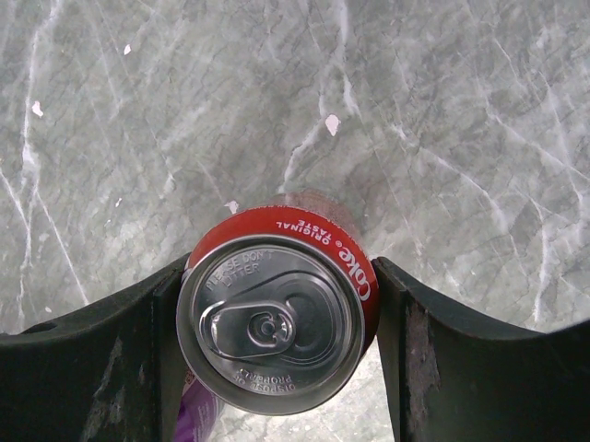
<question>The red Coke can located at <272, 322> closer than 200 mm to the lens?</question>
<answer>Yes.</answer>
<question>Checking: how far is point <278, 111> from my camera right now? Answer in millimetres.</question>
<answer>207 mm.</answer>
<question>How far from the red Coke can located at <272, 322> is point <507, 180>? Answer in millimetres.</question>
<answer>153 mm.</answer>
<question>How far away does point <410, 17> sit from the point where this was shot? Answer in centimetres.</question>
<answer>18.7 cm.</answer>
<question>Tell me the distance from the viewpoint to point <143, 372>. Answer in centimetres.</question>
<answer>7.8 cm.</answer>
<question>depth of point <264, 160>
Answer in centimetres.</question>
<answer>21.4 cm.</answer>
